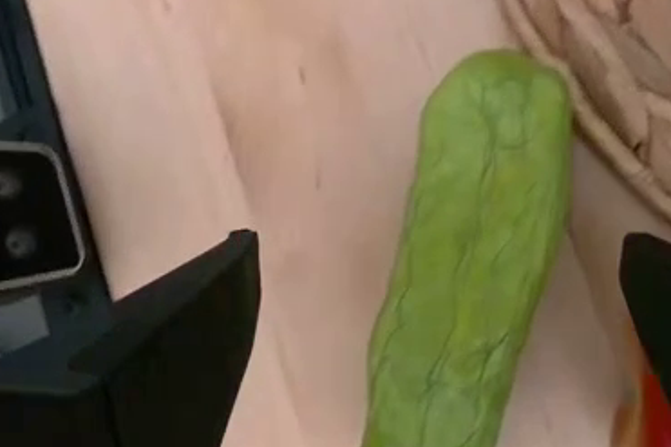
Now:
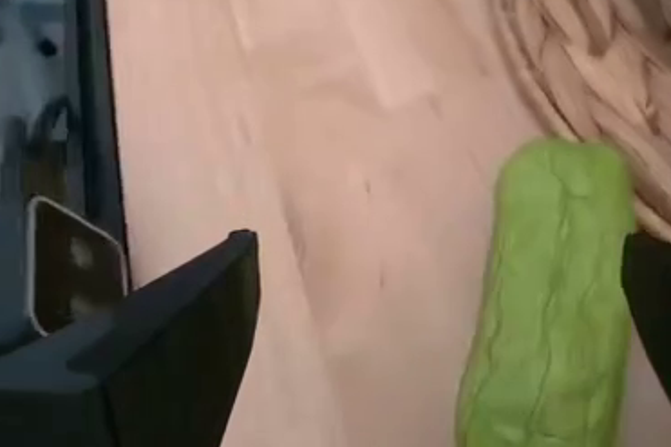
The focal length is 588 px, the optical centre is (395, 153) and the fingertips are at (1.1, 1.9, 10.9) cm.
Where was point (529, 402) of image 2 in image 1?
[433, 356]
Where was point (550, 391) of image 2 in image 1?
[453, 349]
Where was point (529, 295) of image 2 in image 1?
[442, 253]
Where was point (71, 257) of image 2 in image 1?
out of view
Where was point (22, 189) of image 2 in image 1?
out of view
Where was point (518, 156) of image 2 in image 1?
[449, 81]
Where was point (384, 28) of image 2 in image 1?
out of view
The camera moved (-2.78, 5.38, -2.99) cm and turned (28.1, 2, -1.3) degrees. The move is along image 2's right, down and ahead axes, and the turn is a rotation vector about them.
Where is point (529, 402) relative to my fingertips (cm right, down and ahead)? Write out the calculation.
Match in image 1: (433, 356)
Lens distortion: small
With the camera's turn undone = (433, 356) rotated by (-28.1, -2, 1.3) degrees = (412, 787)
Shift in y = 787 - 402 = 385 px
Pixels from centre = 787 - 153 = 634 px
Depth = (focal length * move down - pixels from centre * move ahead) / shift = (588 * 5.38 - 634 * (-2.99)) / 385 = (3163.44 - (-1895.66)) / 385 = 5059.1 / 385 = 13.1 cm
Right of the camera = (x - centre x) * depth / focal length = (529 - 395) * 13.1 / 588 = 3.0 cm
Down from the camera = (y - centre y) * depth / focal length = (402 - 153) * 13.1 / 588 = 5.5 cm
Offset = (right, down, depth) - fingertips = (3.0, 5.5, 13.1) - (1.1, 1.9, 10.9) = (1.9, 3.6, 2.2) cm
Between the fingers? no
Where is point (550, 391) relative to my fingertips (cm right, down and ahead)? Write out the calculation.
Match in image 1: (453, 349)
Lens distortion: small
With the camera's turn undone = (453, 349) rotated by (-28.1, -2, 1.3) degrees = (440, 774)
Shift in y = 774 - 391 = 383 px
Pixels from centre = 774 - 153 = 621 px
Depth = (focal length * move down - pixels from centre * move ahead) / shift = (588 * 5.38 - 621 * (-2.99)) / 383 = (3163.44 - (-1856.79)) / 383 = 5020.23 / 383 = 13.1 cm
Right of the camera = (x - centre x) * depth / focal length = (550 - 395) * 13.1 / 588 = 3.5 cm
Down from the camera = (y - centre y) * depth / focal length = (391 - 153) * 13.1 / 588 = 5.3 cm
Offset = (right, down, depth) - fingertips = (3.5, 5.3, 13.1) - (1.1, 1.9, 10.9) = (2.4, 3.4, 2.2) cm
Between the fingers? no
